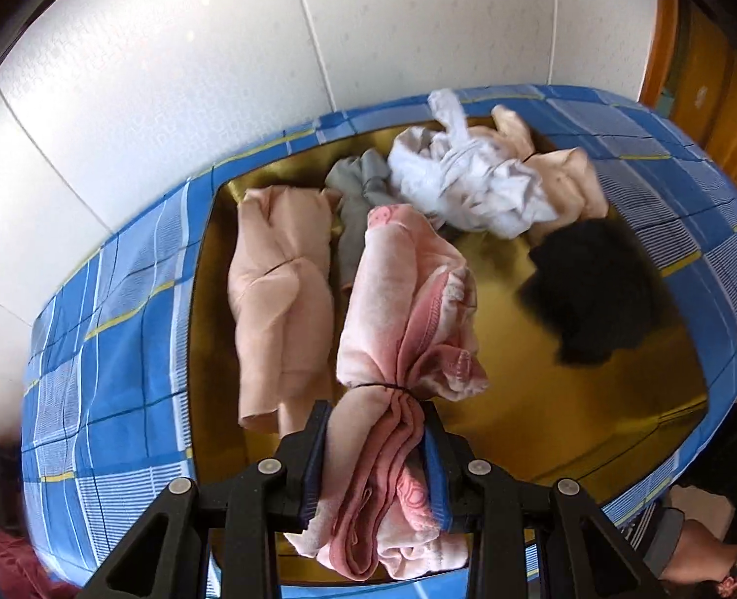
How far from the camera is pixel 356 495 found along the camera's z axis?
82 mm

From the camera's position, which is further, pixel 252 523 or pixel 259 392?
pixel 259 392

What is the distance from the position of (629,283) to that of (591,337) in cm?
4.9

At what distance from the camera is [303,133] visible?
0.360 metres

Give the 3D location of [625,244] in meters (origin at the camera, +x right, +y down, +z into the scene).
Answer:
(0.184, -0.045, 0.159)

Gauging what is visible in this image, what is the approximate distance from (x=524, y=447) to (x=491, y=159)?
19.2cm

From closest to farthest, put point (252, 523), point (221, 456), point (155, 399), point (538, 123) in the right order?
point (252, 523) < point (221, 456) < point (155, 399) < point (538, 123)

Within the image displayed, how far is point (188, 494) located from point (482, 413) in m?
0.178

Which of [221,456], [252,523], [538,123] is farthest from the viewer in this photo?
[538,123]

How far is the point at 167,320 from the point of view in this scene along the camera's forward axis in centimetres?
26.2

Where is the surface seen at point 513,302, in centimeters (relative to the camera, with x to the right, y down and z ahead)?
(11.1, 0.1, 21.5)

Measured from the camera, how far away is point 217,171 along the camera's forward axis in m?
0.360

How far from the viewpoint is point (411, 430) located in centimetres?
9.5

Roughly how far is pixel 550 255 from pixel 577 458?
14.3 centimetres

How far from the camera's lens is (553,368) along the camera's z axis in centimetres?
18.7

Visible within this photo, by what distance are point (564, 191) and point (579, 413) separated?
0.542 feet

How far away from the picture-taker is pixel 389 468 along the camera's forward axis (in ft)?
0.290

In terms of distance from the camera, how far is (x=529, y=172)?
0.545 ft

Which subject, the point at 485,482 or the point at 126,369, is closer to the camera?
the point at 485,482

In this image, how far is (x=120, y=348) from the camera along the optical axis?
25.6 cm

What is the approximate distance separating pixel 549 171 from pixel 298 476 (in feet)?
0.825

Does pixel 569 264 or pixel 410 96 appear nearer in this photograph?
pixel 569 264

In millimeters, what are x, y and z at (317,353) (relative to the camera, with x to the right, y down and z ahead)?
(-31, 33, 183)
